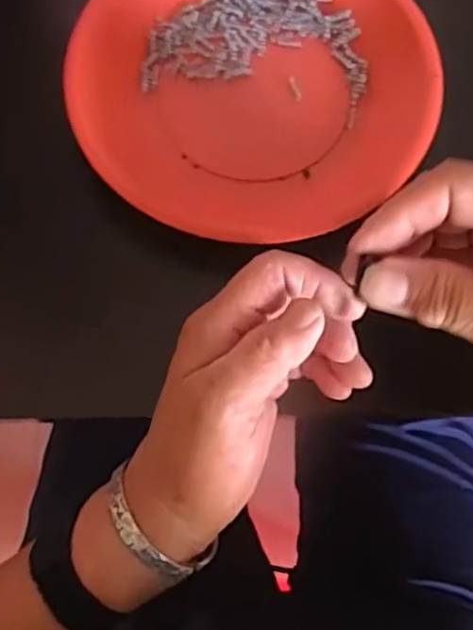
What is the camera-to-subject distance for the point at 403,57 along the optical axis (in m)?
0.364

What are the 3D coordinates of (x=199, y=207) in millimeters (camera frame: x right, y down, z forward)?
(-19, -57, 353)

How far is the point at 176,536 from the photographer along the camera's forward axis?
0.892 ft

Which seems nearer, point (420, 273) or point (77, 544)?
point (420, 273)

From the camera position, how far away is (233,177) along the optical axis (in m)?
0.366

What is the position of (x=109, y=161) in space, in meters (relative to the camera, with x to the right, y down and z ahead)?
(-0.066, -0.079, 0.348)

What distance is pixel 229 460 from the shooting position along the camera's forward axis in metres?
0.255

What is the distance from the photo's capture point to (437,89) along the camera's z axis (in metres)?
0.350

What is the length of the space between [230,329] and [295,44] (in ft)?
0.666

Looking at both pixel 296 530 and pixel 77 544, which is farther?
pixel 296 530

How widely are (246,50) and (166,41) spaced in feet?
0.153

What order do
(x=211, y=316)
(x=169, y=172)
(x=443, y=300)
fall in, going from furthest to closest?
1. (x=169, y=172)
2. (x=211, y=316)
3. (x=443, y=300)

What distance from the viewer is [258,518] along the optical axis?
1.852ft

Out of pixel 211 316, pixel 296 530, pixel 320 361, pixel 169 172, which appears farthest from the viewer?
pixel 296 530

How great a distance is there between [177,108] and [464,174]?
194 mm

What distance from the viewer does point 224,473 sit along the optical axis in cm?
25.6

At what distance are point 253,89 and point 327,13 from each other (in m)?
0.065

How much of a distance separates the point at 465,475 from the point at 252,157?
0.296 m

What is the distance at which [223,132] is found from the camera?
1.225 ft

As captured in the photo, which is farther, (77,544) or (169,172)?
(169,172)

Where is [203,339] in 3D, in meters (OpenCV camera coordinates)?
(-0.013, 0.009, 0.266)

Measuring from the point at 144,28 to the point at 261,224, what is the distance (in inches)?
5.47

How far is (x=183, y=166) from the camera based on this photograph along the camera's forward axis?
36.4 cm
